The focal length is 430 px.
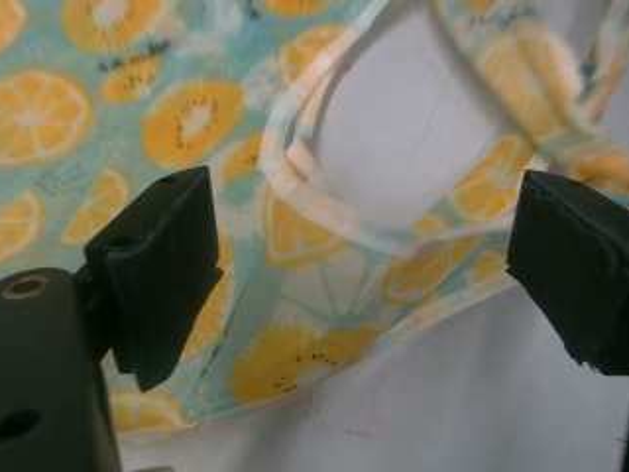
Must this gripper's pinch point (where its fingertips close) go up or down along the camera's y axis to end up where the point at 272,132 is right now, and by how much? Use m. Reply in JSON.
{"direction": "up", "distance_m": 0.036}

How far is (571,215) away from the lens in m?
0.080

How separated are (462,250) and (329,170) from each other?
63 mm

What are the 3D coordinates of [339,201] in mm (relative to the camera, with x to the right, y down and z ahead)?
(10, -14, 172)

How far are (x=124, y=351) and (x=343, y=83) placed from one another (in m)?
0.151

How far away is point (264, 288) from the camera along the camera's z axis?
152 mm

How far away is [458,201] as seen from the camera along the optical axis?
164 mm

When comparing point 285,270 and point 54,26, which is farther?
point 54,26

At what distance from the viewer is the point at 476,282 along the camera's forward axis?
0.150 meters

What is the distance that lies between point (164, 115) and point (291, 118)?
2.16 inches

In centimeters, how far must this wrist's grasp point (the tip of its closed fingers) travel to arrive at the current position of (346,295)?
5.3

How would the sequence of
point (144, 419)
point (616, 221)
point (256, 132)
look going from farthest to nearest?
point (256, 132)
point (144, 419)
point (616, 221)

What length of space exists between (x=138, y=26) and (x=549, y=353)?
0.221 meters

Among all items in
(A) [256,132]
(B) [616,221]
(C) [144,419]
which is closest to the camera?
(B) [616,221]

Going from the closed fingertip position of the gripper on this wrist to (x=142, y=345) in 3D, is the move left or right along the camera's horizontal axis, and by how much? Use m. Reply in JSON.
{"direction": "left", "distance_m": 0.042}

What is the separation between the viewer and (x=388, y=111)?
0.617 feet

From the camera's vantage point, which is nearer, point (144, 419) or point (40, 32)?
point (144, 419)

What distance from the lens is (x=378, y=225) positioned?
0.162m

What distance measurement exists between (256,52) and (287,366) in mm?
137

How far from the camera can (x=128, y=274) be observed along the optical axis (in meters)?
0.074

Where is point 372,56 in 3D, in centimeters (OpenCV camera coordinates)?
(2.7, -8.4, 19.7)

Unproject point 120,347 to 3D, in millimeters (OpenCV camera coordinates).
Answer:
(-36, 21, 81)

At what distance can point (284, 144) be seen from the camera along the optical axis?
16.7cm

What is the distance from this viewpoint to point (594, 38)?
201 millimetres

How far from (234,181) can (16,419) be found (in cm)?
11.8

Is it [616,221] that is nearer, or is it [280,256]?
[616,221]

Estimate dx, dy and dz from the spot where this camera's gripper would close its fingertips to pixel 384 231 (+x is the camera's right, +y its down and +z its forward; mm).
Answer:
(16, 3, 53)
